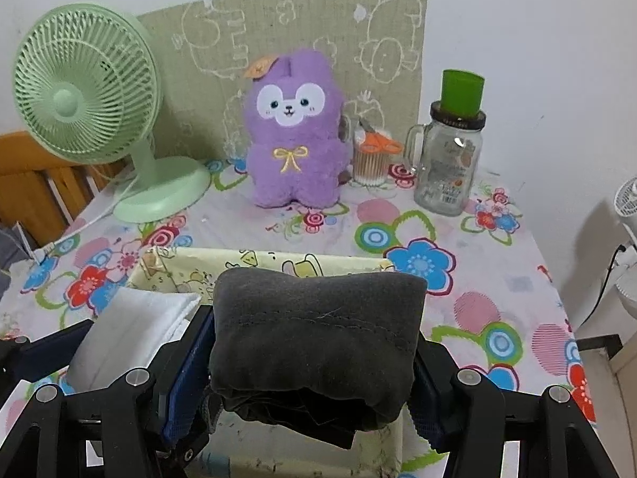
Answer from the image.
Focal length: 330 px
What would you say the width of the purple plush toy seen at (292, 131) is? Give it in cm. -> 12.5 cm
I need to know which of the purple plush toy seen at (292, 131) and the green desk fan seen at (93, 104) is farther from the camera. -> the purple plush toy
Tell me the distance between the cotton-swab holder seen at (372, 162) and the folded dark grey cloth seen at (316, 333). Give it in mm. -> 398 mm
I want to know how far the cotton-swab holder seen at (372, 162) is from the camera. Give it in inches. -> 17.8 in
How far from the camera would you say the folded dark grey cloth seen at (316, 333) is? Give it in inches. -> 3.4 in
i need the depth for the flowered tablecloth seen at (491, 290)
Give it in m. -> 0.311 m
